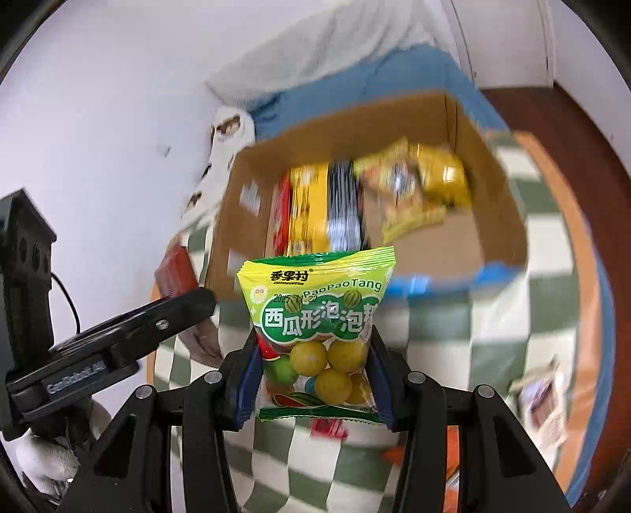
estimated depth of the point at column 359, row 373: 96 millimetres
estimated depth of the green candy bag seen at column 315, row 315: 89 millimetres
the point at column 243, row 386 distance from lens: 78 millimetres
depth at the point at column 370, row 141: 358 millimetres
